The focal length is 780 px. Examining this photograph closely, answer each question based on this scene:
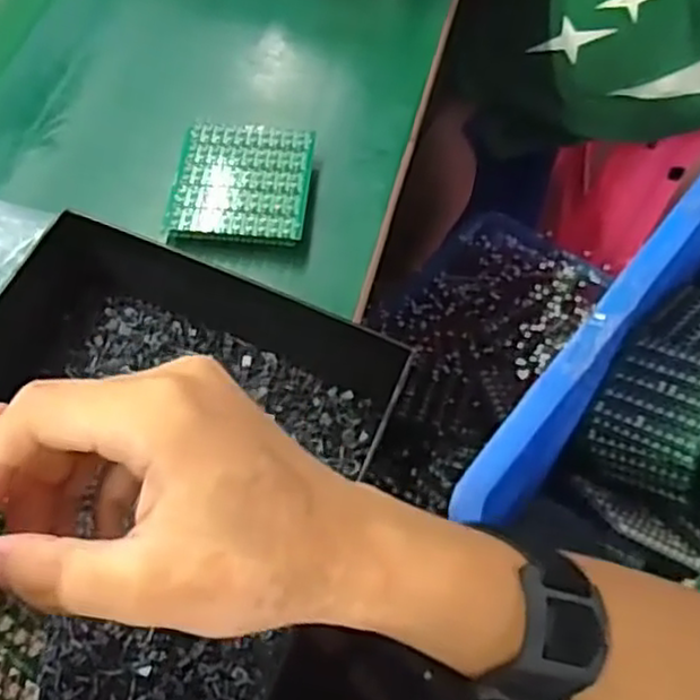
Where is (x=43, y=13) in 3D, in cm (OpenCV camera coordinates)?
(-24.1, -26.4, 58.1)

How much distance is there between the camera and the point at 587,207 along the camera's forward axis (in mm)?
1198

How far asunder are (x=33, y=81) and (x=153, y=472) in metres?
0.434

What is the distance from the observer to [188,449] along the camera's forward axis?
8.28 inches

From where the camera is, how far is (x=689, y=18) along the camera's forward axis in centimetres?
84.7

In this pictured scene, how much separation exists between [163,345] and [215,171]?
0.138 meters

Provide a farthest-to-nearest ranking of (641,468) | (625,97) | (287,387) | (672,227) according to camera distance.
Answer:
1. (625,97)
2. (641,468)
3. (672,227)
4. (287,387)

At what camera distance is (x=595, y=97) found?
0.914 metres

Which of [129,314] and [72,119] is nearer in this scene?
[129,314]

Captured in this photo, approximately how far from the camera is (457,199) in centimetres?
105.3

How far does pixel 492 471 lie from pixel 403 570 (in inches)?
8.78

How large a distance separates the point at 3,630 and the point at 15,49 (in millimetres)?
481

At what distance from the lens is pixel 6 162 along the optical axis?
1.647ft

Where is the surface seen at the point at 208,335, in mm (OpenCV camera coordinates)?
(-75, -8, 397)

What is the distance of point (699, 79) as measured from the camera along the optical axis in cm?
88.0

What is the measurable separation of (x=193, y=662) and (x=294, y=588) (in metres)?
0.125

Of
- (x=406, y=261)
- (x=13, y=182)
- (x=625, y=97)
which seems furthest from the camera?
(x=406, y=261)

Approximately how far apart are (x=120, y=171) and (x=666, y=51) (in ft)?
2.084

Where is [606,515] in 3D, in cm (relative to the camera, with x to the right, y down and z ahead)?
(18.2, 11.9, 59.0)

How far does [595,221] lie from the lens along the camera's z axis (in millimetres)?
1170

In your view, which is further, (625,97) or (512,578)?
(625,97)

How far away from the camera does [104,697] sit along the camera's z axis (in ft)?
1.012

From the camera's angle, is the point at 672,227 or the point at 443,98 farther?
the point at 443,98
